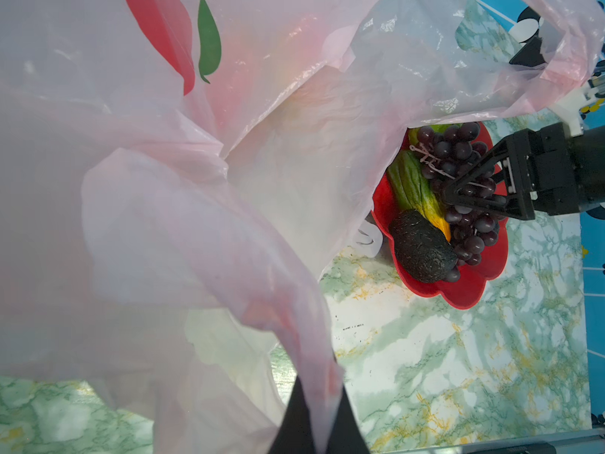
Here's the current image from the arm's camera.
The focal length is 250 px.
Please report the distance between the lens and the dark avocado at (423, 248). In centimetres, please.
26 cm
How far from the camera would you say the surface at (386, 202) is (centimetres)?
32 cm
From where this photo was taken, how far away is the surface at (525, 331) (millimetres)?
422 mm
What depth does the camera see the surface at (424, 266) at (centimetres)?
27 cm
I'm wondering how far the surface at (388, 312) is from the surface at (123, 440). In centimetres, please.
27 cm
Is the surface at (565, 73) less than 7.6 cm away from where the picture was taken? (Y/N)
N
